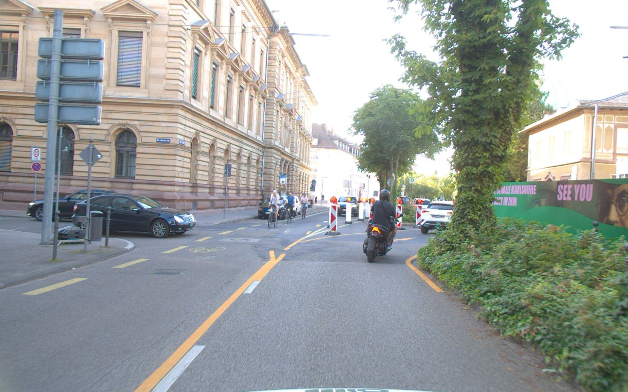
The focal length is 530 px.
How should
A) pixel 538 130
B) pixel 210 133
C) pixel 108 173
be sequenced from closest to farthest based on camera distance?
1. pixel 108 173
2. pixel 210 133
3. pixel 538 130

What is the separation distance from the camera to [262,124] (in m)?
49.0

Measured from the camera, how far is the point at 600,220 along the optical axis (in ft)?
33.3

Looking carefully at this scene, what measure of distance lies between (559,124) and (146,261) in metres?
50.7

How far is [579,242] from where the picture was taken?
9.48 m

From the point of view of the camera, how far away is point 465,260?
908 centimetres

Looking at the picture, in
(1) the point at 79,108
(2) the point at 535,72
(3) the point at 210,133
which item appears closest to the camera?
(2) the point at 535,72

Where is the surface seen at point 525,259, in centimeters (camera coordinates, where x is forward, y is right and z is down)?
(793, 310, 95)

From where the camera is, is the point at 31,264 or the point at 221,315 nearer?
the point at 221,315

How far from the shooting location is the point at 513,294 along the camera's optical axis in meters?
6.59

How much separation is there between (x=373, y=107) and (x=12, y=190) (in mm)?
23254

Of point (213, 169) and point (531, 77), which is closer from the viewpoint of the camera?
point (531, 77)

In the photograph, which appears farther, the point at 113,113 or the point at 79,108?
the point at 113,113

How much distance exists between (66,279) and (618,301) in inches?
353

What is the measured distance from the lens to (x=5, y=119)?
2762cm

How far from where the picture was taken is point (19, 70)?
27686mm

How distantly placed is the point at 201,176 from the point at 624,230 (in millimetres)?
24782

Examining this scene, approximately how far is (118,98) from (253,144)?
18.5 m

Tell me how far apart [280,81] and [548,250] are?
45.5 m

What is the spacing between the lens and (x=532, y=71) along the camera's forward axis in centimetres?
1074

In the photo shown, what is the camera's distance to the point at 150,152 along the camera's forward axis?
27296 millimetres

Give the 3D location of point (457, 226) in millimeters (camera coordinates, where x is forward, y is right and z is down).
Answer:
(11012, 2881, 679)

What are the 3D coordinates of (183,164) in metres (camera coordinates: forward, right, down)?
(28.13, -7.25, -1.44)
